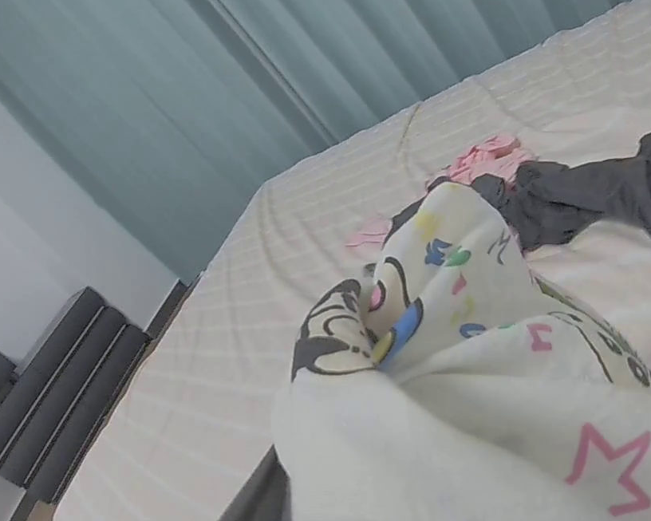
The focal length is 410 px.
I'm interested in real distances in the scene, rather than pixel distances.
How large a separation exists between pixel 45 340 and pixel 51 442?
1.846 feet

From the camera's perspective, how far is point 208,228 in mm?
2366

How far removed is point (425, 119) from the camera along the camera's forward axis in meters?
1.119

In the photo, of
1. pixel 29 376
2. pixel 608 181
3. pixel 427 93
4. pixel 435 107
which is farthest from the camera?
pixel 29 376

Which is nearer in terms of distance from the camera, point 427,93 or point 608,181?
point 608,181

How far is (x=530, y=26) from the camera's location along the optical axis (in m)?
1.180

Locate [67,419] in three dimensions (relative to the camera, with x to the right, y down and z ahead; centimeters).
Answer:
(-140.6, 89.5, 198.5)

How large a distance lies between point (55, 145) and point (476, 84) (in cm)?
239.8

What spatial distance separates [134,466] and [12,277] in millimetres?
2066

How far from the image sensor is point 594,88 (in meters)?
0.678

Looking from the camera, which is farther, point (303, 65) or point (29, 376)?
point (29, 376)

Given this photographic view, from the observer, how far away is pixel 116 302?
8.041 ft

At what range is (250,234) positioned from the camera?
1377mm

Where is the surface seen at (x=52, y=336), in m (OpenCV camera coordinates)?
(-1.542, 0.455, 2.076)

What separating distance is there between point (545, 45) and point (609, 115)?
49.2 cm

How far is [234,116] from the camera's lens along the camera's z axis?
175.8cm

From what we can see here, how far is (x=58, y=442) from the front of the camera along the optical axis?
189.7 cm

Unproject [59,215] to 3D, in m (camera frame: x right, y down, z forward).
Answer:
(-1.647, -0.250, 2.274)

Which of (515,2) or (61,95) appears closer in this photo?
(515,2)

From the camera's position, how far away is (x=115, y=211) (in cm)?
249.2

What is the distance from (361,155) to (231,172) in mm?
966

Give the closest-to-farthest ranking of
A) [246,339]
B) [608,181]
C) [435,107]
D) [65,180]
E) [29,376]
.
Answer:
1. [608,181]
2. [246,339]
3. [435,107]
4. [29,376]
5. [65,180]

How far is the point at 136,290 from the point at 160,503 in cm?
212.3
